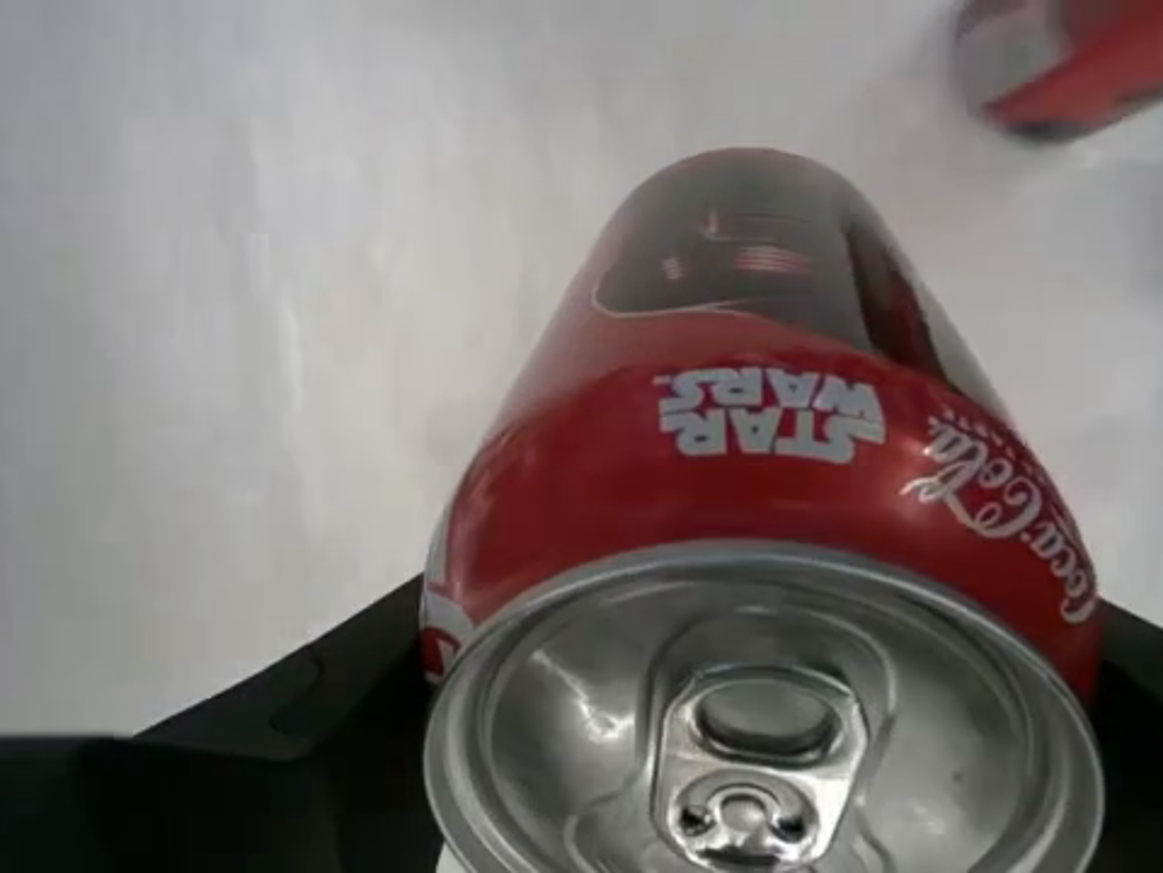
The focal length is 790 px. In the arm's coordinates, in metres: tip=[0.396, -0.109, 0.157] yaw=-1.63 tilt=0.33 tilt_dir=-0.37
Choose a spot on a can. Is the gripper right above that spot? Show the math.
Can: at (776, 534)
Going straight down, the gripper lands at: (696, 580)
Error right in the picture ≈ -0.003 m
Error up in the picture ≈ 0.014 m
Picture right, in the arm's axes = (cos(yaw), sin(yaw)) = (cos(-1.63), sin(-1.63)) = (-0.059, -0.998)
Picture up, in the arm's axes = (-sin(yaw), cos(yaw)) = (0.998, -0.059)
Move = error right × picture right + error up × picture up = -0.003 × (-0.059, -0.998) + 0.014 × (0.998, -0.059) = (0.014, 0.002) m
Target = tip + move = (0.396, -0.109) + (0.014, 0.002) = (0.410, -0.107) m
Distance to move = √(0.014² + 0.002²) = 0.014 m
Lined up (within 0.02 m)? 0.014 < 0.02, so yes
